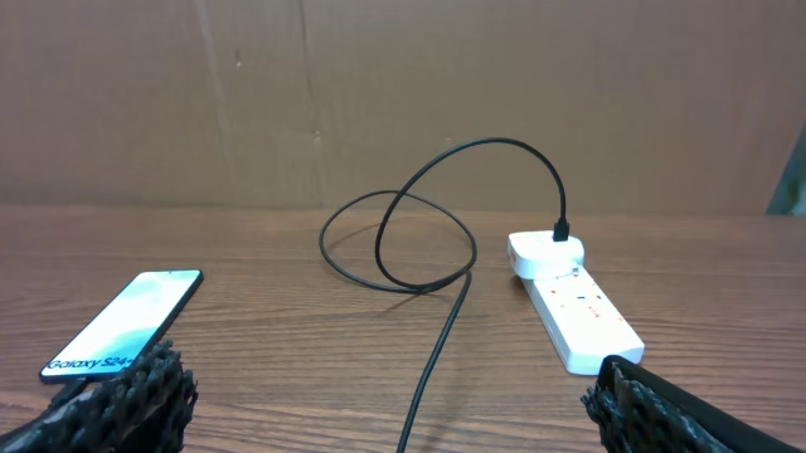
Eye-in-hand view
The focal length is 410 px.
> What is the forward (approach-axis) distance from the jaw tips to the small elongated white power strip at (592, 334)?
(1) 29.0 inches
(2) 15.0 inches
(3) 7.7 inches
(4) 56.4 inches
3
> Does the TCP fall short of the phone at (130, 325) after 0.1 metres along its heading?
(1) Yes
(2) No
1
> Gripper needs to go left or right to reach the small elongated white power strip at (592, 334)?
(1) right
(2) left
1
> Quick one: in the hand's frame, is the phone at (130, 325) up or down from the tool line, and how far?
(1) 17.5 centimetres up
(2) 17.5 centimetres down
2
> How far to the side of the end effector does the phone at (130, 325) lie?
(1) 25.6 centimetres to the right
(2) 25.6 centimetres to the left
2
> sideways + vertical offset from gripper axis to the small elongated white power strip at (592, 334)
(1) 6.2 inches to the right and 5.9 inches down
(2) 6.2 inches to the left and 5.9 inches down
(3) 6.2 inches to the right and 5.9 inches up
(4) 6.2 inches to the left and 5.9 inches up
1
